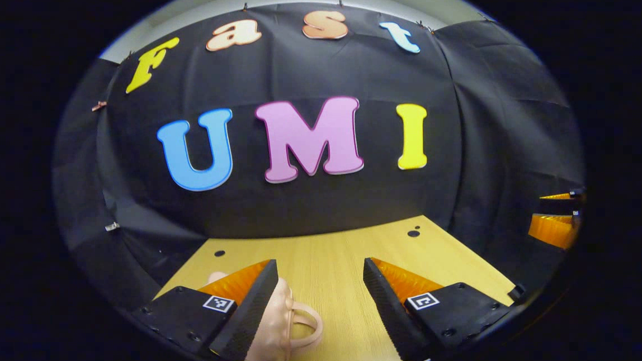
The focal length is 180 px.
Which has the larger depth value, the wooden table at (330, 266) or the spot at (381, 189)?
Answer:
spot at (381, 189)
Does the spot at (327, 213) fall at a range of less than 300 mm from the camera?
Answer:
No.
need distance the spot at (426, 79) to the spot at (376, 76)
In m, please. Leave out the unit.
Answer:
0.283
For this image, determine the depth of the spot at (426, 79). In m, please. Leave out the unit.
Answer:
0.606
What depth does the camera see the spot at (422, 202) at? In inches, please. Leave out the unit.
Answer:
30.6
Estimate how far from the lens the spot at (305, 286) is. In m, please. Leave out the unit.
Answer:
0.477
